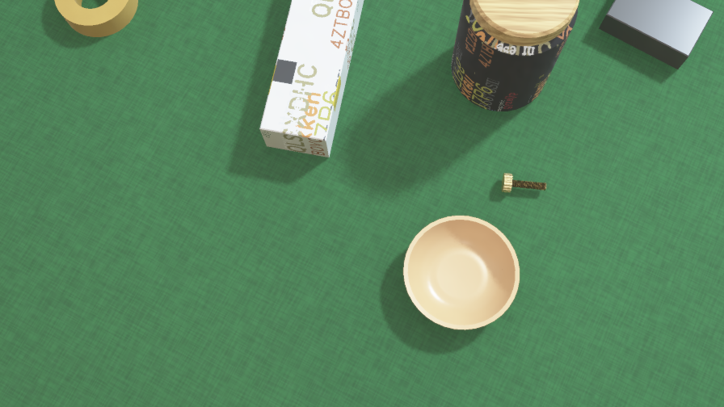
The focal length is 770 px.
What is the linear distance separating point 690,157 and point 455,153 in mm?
178

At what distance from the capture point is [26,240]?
57.6 cm

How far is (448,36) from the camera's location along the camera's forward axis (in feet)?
2.015

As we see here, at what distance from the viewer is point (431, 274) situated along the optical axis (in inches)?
21.95

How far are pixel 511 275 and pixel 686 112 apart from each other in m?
0.195

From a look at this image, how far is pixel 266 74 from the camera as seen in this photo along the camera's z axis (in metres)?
0.609

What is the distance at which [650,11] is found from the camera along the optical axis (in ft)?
1.937

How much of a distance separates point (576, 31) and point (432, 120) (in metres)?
0.139

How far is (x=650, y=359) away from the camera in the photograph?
541 mm

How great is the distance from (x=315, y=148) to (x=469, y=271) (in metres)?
0.146

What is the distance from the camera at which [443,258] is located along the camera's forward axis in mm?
561

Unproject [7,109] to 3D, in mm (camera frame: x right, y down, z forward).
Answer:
(-279, -74, 606)

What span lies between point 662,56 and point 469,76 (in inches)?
6.38

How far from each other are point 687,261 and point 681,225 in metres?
0.027

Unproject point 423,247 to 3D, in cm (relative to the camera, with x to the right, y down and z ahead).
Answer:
(4.5, 3.2, 55.5)

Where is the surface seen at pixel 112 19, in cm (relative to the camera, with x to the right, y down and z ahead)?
(-19.7, -14.5, 60.6)

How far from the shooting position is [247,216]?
57.7 cm

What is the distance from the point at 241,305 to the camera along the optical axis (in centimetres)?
55.9
